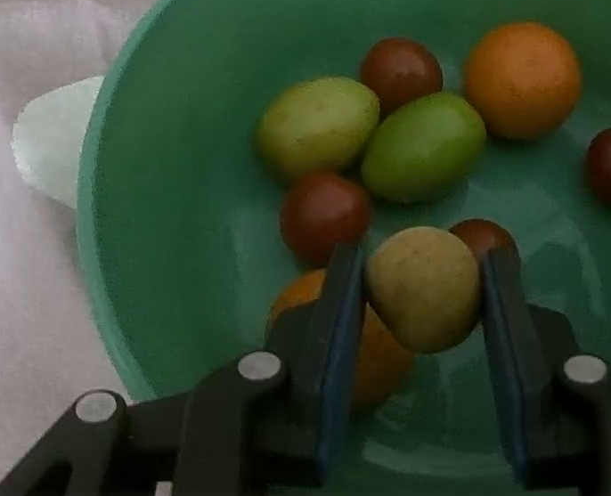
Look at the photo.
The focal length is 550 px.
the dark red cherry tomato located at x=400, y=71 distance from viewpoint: 18.9 centimeters
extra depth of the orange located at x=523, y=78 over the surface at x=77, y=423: 9.4 centimeters
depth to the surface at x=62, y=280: 16.2 centimeters
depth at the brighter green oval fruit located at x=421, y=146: 17.2 centimeters
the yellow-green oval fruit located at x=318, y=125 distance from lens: 17.6 centimeters
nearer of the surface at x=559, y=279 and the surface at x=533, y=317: the surface at x=533, y=317
